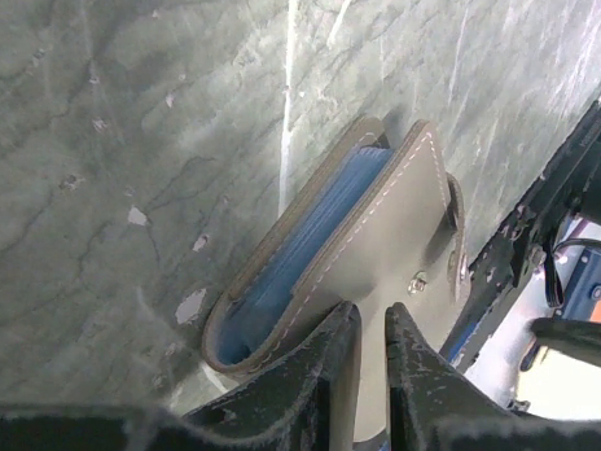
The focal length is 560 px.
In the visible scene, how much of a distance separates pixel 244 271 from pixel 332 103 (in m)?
0.044

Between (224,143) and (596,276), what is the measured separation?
649mm

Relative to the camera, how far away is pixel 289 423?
0.069 m

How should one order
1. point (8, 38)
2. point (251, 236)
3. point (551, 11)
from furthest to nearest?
point (551, 11), point (251, 236), point (8, 38)

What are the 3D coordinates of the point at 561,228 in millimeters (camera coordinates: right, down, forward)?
(176, 2, 356)

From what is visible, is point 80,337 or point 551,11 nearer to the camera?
point 80,337

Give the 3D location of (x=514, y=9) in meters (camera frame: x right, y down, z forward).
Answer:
(0.075, -0.076, 0.188)

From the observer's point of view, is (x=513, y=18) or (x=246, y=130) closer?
(x=246, y=130)

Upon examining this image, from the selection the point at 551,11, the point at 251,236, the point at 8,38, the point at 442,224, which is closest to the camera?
the point at 8,38

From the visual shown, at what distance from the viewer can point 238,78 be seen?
0.107 m

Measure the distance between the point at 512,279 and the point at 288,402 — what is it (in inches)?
11.86

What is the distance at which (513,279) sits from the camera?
0.347 metres

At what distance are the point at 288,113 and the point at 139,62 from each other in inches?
1.48

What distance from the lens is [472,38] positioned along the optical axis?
0.172 meters

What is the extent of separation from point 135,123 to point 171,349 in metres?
0.053

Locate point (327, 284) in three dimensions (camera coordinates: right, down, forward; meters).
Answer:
(0.007, 0.014, 0.132)

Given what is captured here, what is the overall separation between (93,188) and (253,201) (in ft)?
0.125

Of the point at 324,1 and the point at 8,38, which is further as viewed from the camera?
the point at 324,1

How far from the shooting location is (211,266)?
12.4cm

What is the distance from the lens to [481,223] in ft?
0.863

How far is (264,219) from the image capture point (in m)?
0.132

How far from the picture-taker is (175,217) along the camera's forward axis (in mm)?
110

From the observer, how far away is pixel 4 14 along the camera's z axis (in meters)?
0.075
